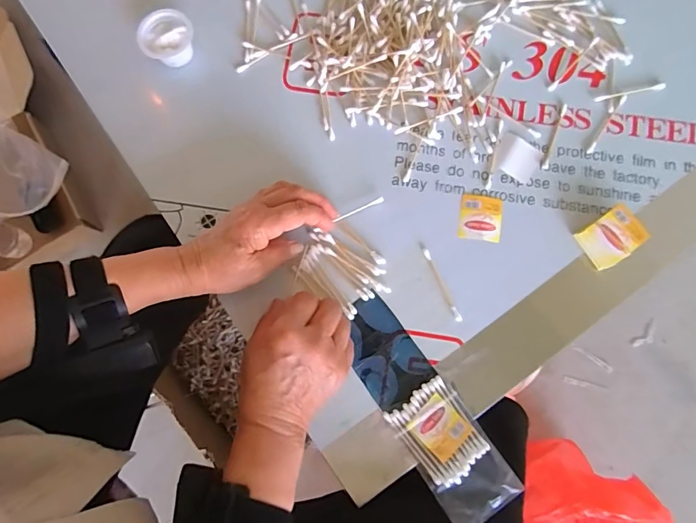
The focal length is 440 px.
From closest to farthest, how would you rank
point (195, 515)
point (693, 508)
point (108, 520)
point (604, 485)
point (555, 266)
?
point (108, 520) < point (195, 515) < point (555, 266) < point (604, 485) < point (693, 508)

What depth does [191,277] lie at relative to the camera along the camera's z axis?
358 mm

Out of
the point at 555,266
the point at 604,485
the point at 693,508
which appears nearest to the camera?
the point at 555,266

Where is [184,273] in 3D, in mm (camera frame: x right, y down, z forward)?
(-132, 10, 357)

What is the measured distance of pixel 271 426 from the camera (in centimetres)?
33.5

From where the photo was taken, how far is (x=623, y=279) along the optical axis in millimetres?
408

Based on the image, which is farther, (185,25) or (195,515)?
(185,25)

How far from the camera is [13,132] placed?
856 millimetres

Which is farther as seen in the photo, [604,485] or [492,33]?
[604,485]

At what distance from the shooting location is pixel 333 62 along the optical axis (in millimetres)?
446

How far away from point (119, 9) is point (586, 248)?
0.541 m

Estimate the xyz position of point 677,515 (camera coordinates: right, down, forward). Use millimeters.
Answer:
(582, 448, 781)

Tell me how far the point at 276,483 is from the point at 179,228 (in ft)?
0.817

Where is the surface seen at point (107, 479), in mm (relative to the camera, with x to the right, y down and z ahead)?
(-175, 158, 321)

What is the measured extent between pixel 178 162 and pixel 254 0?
194mm

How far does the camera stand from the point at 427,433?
0.383 metres

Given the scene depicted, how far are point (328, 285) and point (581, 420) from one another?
0.657 meters

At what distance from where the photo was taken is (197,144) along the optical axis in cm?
45.6

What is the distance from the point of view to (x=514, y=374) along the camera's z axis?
39.9cm

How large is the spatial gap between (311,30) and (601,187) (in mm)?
334

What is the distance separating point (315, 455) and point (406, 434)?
0.454m

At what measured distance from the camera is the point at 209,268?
35.7 cm
